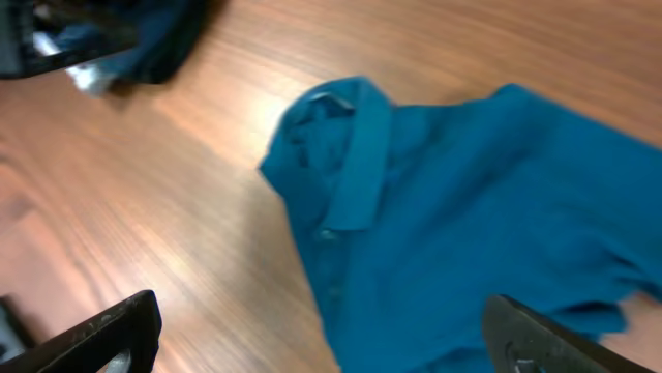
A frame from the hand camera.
**Question:** Looking down the gripper's axis, how far ahead of the tips is the blue garment at (479, 198)? Tell me briefly.
**Answer:** It's 7.8 in.

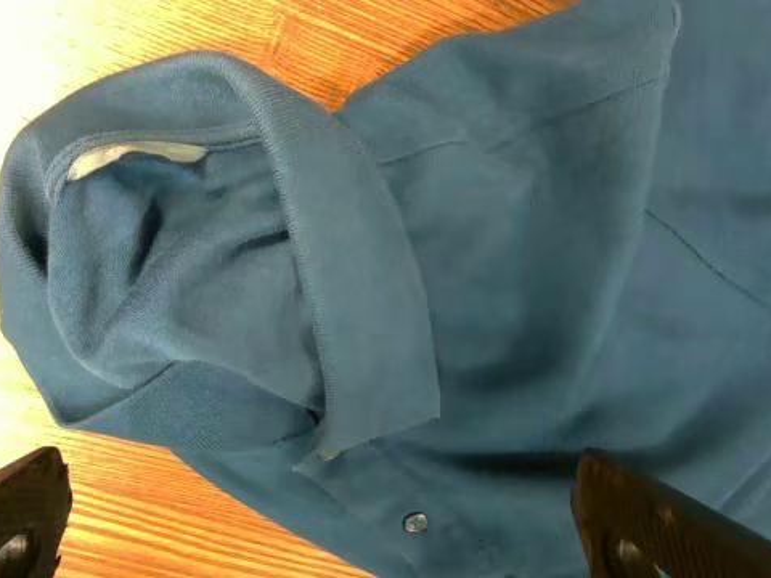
**Question:** Looking down the gripper's axis, how far ahead of the tips is the blue garment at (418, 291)? Tell me briefly.
**Answer:** It's 5.0 in.

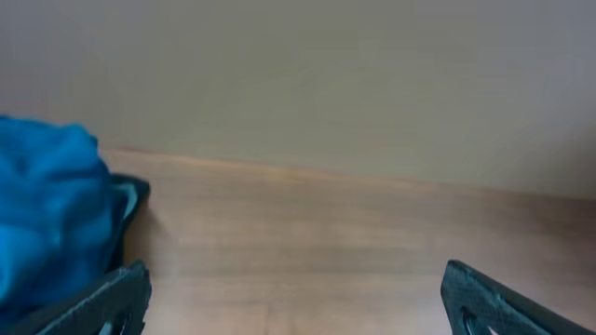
**Question:** Looking down the gripper's axis, how far ahead of the tips is the blue garment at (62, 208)? Tell me briefly.
**Answer:** It's 6.5 in.

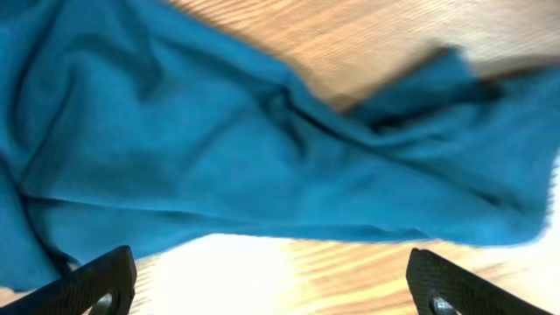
**Question:** Looking down the gripper's axis, how far ahead of the tips is the blue garment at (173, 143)? Tell me briefly.
**Answer:** It's 3.6 in.

